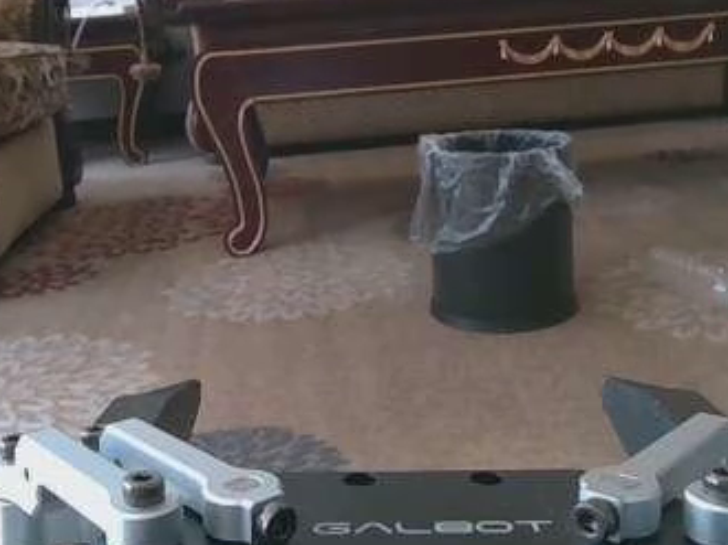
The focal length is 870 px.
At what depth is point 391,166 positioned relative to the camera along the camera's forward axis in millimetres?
2539

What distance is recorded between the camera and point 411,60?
1.673 metres

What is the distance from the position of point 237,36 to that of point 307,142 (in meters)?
1.233

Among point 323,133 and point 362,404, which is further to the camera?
point 323,133

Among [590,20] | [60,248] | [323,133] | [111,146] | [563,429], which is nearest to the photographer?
[563,429]

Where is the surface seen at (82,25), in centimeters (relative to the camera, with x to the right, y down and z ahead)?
(-90.0, -79.1, 270.8)

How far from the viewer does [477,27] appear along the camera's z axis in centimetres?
166.6

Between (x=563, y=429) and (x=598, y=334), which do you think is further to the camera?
(x=598, y=334)

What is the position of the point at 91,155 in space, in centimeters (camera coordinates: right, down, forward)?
(-100.0, -43.2, 315.4)

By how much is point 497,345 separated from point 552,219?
19.2 cm

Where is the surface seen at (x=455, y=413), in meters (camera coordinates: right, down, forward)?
(0.106, 0.161, 1.021)

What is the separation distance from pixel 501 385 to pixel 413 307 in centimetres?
31.4

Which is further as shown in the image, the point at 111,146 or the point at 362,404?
the point at 111,146

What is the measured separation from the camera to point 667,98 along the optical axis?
9.611 ft

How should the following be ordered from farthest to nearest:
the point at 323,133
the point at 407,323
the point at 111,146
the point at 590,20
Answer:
1. the point at 111,146
2. the point at 323,133
3. the point at 590,20
4. the point at 407,323

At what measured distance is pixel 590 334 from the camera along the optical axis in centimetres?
122.5

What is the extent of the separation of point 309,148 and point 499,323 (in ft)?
5.725

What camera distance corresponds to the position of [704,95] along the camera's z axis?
2.941m

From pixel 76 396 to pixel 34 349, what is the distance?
0.214 meters

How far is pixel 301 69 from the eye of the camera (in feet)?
5.420

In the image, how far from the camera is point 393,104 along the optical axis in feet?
9.213

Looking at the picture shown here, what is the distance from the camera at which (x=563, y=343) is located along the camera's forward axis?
1.198 m

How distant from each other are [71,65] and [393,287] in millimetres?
1515
